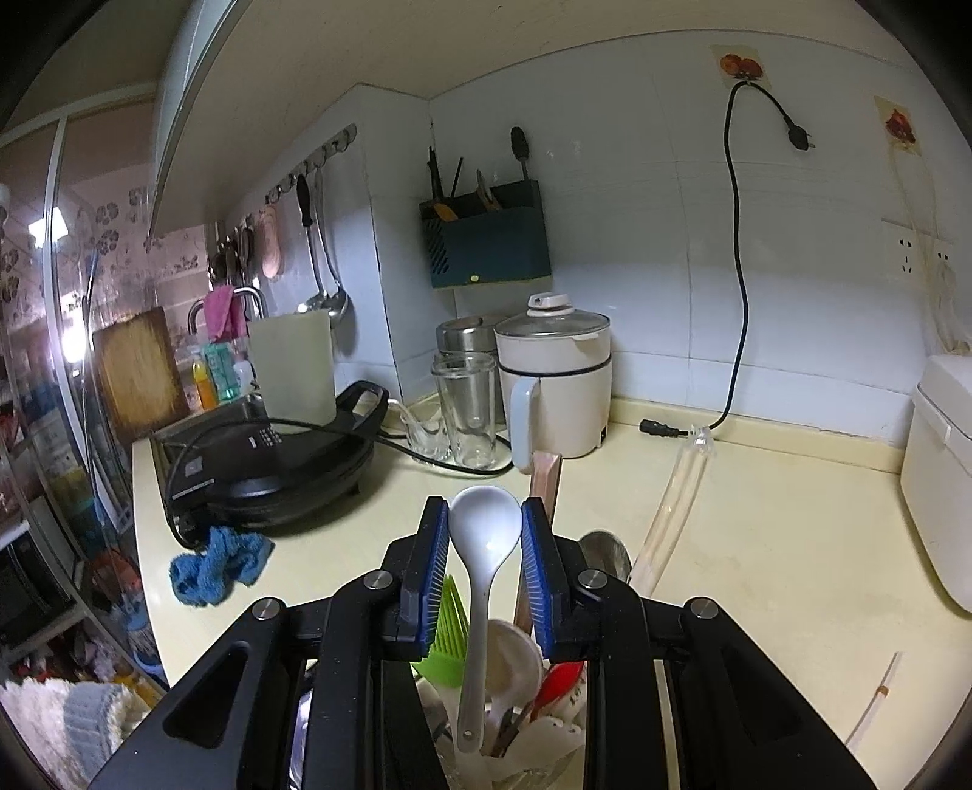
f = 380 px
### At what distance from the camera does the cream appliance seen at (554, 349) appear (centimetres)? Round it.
45 centimetres.

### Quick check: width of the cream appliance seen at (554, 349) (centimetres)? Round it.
15 centimetres.

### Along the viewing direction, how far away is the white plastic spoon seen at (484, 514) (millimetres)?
127 millimetres.

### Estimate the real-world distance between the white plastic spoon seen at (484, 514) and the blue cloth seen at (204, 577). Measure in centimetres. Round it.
37 centimetres.

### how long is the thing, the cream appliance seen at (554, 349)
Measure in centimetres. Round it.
23 centimetres.

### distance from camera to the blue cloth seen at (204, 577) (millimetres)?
297 millimetres.

